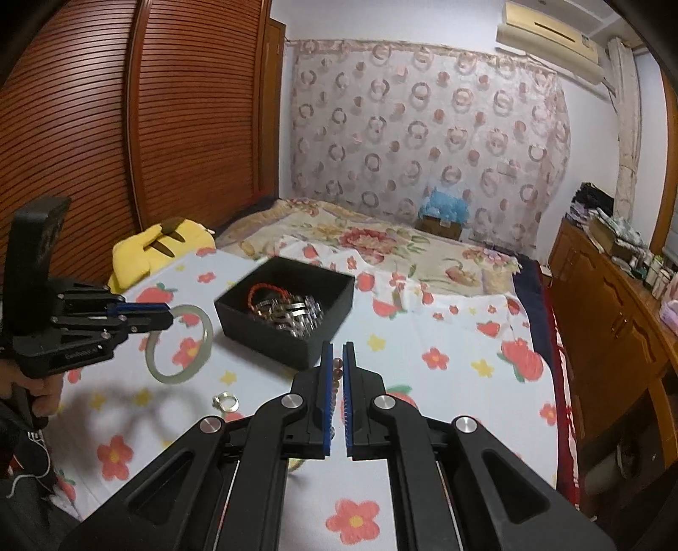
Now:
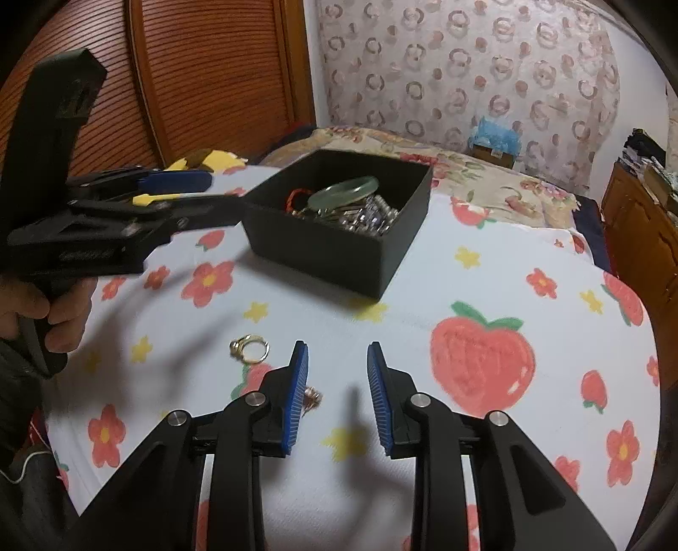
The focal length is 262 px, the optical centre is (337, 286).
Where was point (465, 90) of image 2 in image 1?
[420, 161]
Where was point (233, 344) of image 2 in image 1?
[215, 398]
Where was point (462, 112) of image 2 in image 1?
[415, 183]
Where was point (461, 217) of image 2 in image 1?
[378, 310]
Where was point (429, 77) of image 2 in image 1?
[387, 149]
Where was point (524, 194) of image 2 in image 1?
[465, 264]
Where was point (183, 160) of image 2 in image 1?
[158, 226]
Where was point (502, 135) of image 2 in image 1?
[452, 205]
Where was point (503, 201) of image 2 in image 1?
[443, 273]
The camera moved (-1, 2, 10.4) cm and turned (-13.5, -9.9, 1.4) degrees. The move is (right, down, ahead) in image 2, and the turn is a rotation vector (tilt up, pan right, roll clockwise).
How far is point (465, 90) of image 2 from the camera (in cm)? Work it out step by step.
Same point in image 1: (420, 161)
Lens distortion: too large to triangulate
Depth ≈ 128.0 cm
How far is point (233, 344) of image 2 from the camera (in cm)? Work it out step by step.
Same point in image 1: (215, 398)
Lens distortion: too large to triangulate
Depth ≈ 16.5 cm
